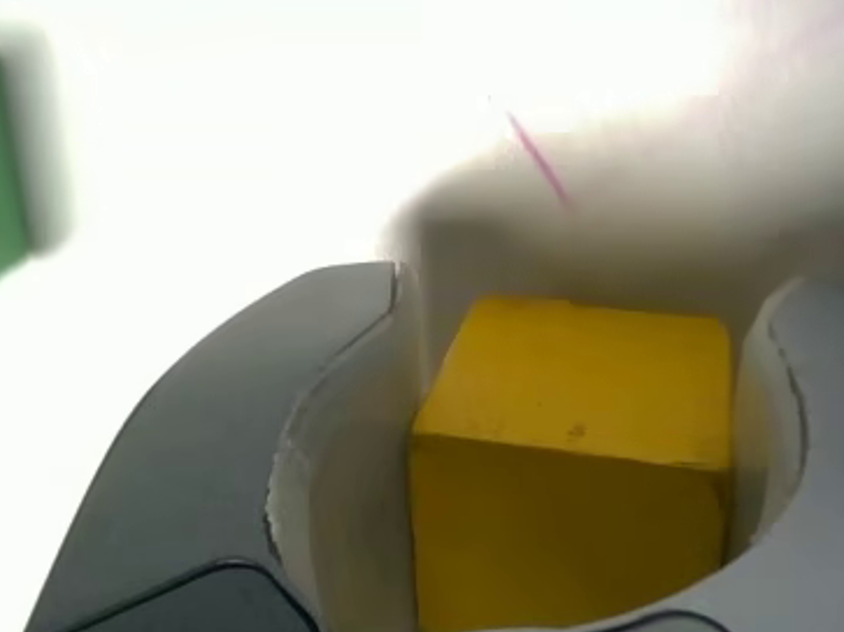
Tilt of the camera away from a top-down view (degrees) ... 31
